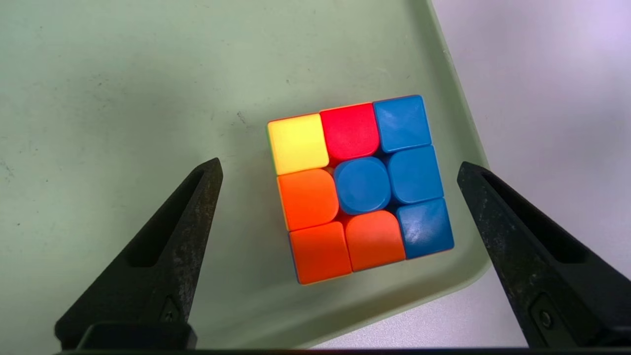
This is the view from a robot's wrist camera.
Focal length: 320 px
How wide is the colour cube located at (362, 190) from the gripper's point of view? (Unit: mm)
55 mm
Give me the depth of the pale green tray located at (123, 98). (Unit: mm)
155 mm
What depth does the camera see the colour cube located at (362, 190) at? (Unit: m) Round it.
0.11 m
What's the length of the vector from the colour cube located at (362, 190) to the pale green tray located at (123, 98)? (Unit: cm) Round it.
13 cm
